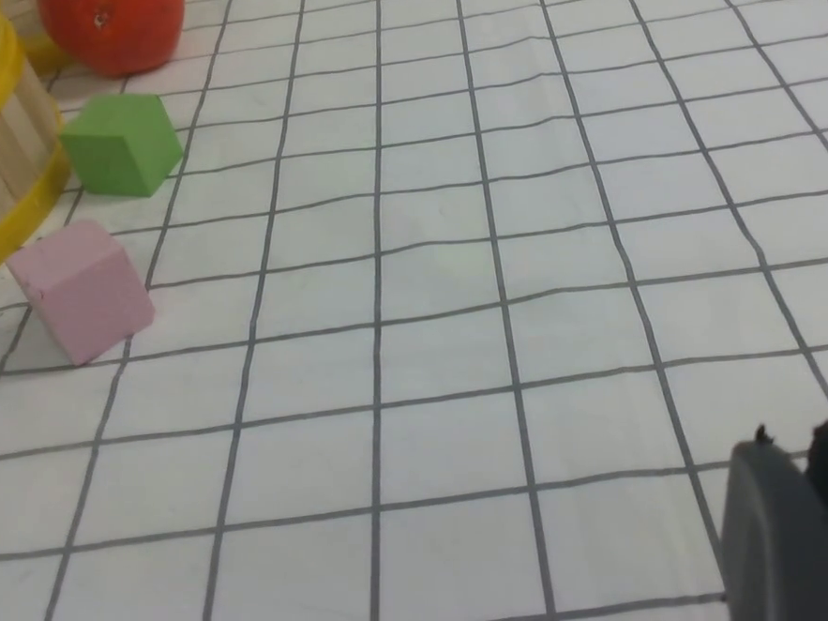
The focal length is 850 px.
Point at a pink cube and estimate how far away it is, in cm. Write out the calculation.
Pixel: (84, 288)
Endpoints: (51, 233), (118, 342)
Size in the image = √((118 - 51)² + (342 - 233)²) = 128 px
Real size ≈ 4.6 cm
Distance from the camera = focal length · real size / size in the image = 850 · 4.6 / 128 = 30.5 cm
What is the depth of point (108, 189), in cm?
39.8
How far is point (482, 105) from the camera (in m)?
0.41
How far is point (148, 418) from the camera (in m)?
0.30
